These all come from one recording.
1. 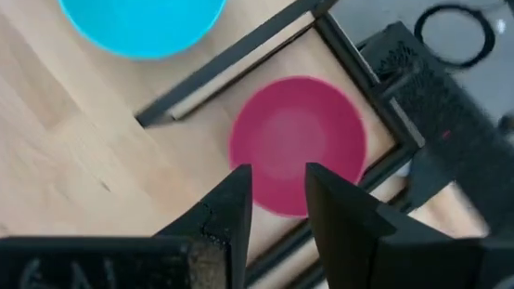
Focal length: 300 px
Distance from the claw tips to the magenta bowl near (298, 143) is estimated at 25.1 centimetres.
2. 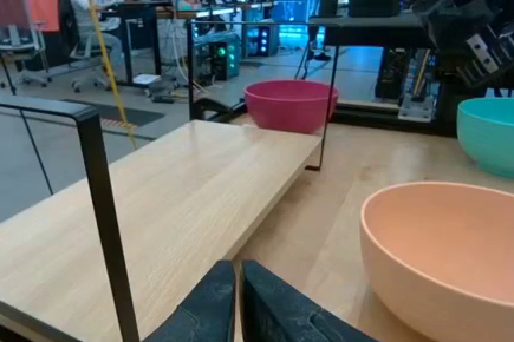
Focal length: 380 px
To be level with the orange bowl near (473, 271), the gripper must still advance 17.5 centimetres.
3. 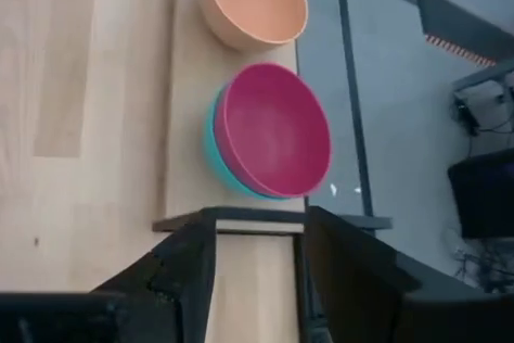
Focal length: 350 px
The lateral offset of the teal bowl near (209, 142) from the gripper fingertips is 2.7 centimetres to the left.
